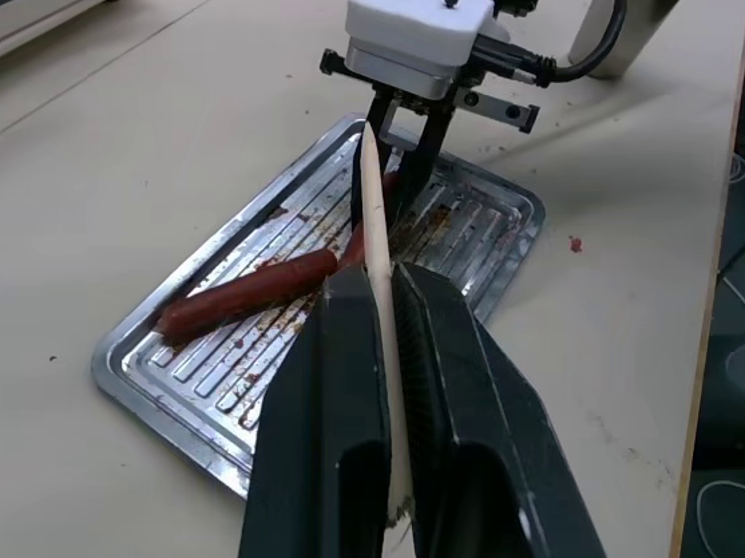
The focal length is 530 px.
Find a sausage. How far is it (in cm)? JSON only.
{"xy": [253, 292], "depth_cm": 24.0}
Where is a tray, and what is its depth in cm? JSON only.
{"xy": [472, 225], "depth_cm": 28.2}
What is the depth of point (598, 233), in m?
0.28
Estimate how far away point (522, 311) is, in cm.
24.6
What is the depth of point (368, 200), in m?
0.12
